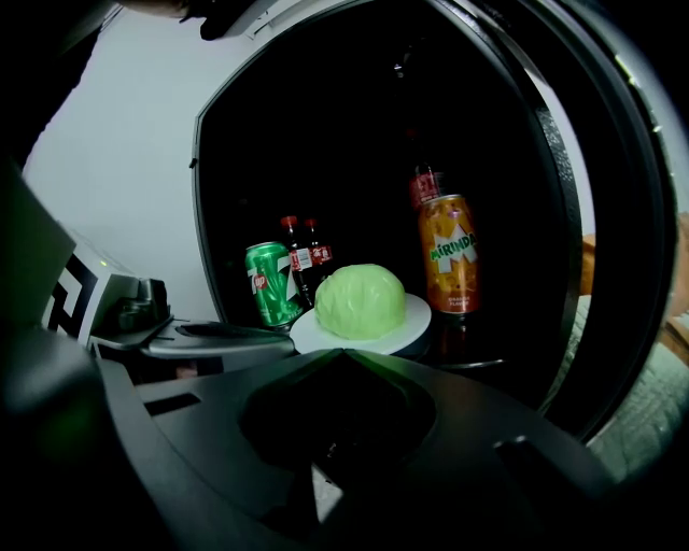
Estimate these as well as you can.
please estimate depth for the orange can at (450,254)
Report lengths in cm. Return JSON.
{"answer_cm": 13.5}
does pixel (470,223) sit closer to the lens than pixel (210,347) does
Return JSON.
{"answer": false}
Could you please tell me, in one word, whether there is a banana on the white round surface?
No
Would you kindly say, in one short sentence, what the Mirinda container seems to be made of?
It seems to be made of metal.
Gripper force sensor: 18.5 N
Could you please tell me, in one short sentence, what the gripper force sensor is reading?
The gripper force sensor is reading 18.5 N.
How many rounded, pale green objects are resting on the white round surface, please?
Just one
